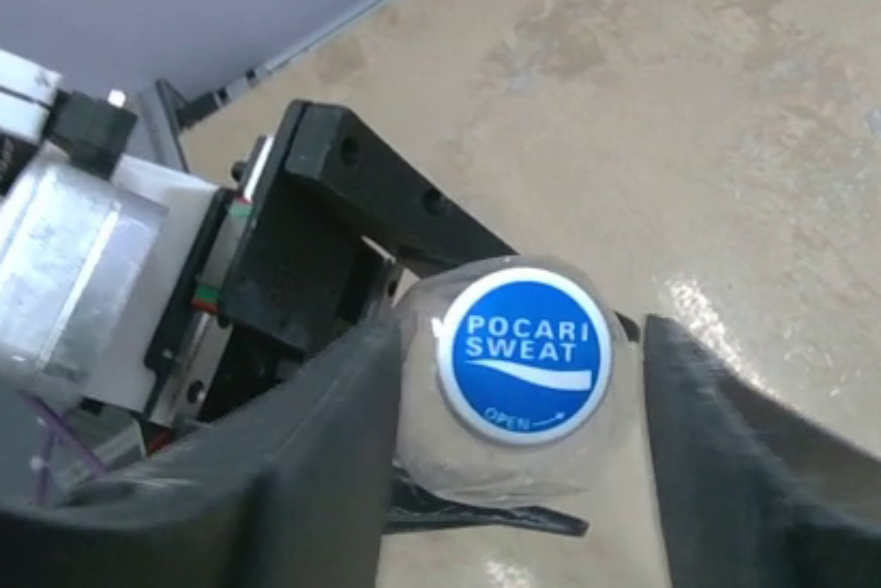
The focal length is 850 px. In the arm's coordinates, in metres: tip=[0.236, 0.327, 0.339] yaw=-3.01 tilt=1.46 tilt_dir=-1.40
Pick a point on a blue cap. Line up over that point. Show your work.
Blue cap: pixel (524, 340)
Going straight down, the gripper lands at: (521, 335)
Offset right in the image ~ 0.004 m
Offset up in the image ~ -0.007 m
Image right, in the arm's axes = (cos(yaw), sin(yaw)) = (cos(-3.01), sin(-3.01)) = (-0.991, -0.131)
Image up, in the arm's axes = (-sin(yaw), cos(yaw)) = (0.131, -0.991)
Move = offset right * image right + offset up * image up = 0.004 * (-0.991, -0.131) + (-0.007) * (0.131, -0.991) = (-0.005, 0.006) m
New position = tip + move = (0.236, 0.327) + (-0.005, 0.006) = (0.231, 0.333) m
Length of the move = sqrt((-0.005)**2 + 0.006**2) = 0.008 m
Lined up to begin with (within 0.02 m)? 0.008 < 0.02, so yes
